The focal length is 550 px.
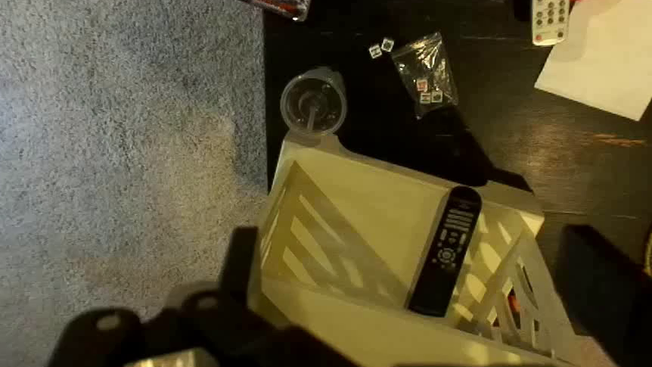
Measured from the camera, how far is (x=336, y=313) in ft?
1.936

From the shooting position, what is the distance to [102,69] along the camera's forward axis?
1392 mm

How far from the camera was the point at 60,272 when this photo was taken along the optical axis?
168.7 cm

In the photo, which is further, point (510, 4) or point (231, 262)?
point (510, 4)

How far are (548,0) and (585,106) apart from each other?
200 millimetres

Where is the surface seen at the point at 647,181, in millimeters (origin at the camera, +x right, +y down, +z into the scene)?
(511, -2, 905)

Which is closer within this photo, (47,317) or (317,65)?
(317,65)

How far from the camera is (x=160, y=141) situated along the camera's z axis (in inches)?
57.47

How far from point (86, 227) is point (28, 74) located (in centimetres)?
45.8

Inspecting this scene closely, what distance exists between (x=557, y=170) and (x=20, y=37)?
1285 mm

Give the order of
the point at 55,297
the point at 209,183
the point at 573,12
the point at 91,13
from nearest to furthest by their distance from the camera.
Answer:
the point at 573,12, the point at 91,13, the point at 209,183, the point at 55,297

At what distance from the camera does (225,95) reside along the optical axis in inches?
54.51

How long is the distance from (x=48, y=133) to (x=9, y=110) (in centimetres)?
11.7

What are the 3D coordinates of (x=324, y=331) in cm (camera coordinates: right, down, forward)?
(-0.2, 16.1, 60.2)

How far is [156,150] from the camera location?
57.96 inches

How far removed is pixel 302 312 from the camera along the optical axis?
59.5 cm

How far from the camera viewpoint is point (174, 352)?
11.1cm

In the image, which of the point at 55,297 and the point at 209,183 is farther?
the point at 55,297

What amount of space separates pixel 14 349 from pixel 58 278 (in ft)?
1.252

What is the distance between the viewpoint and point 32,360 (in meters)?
1.864

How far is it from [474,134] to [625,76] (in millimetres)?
228

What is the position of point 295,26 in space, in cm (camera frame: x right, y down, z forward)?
(-4.9, -24.9, 87.6)

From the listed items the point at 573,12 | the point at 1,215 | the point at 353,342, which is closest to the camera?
the point at 353,342
